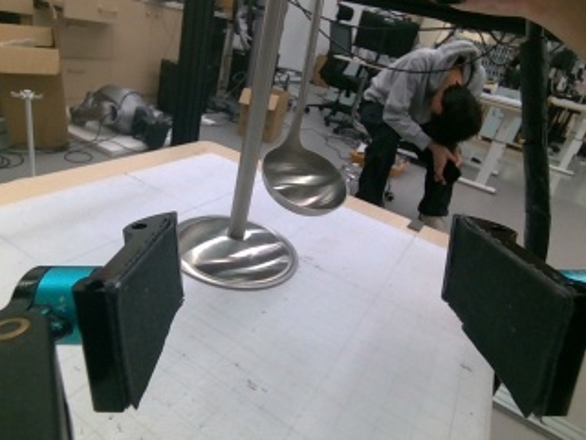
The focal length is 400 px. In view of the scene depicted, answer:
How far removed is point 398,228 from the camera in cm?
60.1

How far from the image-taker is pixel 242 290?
0.384 meters

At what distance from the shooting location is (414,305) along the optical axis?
430 millimetres

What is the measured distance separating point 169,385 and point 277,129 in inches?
120.39

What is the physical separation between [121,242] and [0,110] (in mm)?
2538

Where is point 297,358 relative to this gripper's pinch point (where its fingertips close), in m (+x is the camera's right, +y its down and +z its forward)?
(-0.001, 0.104, 0.208)

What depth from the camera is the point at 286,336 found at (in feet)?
1.121

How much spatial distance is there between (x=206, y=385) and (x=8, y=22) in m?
2.778

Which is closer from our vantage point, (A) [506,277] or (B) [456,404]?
(A) [506,277]

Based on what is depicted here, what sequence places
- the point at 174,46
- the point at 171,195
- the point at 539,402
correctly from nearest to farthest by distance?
the point at 539,402
the point at 171,195
the point at 174,46

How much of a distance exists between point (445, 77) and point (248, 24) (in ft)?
7.485

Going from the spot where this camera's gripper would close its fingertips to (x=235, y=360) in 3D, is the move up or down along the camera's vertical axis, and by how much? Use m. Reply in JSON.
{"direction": "down", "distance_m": 0.101}

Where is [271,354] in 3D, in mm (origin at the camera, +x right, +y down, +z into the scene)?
(-17, 108, 319)

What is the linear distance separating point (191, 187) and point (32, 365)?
1.735 ft

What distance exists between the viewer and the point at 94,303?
0.065 metres

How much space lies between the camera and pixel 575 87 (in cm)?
482.1

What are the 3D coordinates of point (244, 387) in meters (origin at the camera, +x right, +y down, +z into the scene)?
(-0.035, 0.121, 0.285)

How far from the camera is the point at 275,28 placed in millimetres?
353

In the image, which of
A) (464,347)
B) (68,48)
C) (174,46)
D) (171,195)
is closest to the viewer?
(464,347)

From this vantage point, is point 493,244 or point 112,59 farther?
point 112,59

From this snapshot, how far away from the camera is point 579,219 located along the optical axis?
324.3cm

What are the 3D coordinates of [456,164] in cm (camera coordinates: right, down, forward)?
(76.0, -26.0, 188.4)

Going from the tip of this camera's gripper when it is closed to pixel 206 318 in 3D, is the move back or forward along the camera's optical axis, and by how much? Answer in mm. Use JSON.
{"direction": "forward", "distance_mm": 224}

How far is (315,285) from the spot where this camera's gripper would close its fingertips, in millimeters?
314

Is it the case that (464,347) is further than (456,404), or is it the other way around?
(464,347)

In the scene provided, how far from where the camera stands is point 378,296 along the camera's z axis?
0.430m

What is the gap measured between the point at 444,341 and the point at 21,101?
2173mm
